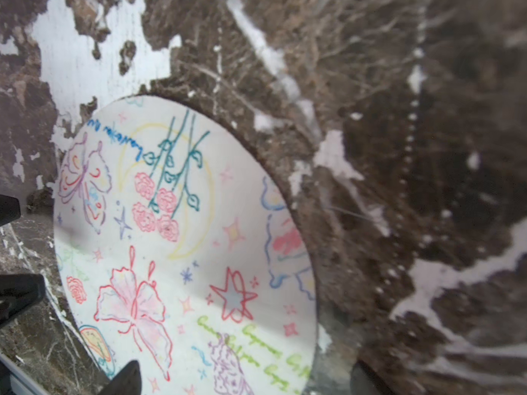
Question: Find the depth of the coaster at (186, 269). Measure in meters.
Answer: 0.127 m

Question: Which way should you move, and how far in each direction, so you point directly at the coaster at (186, 269)? Measure in meters.
Answer: left: 0.033 m, then up: 0.003 m

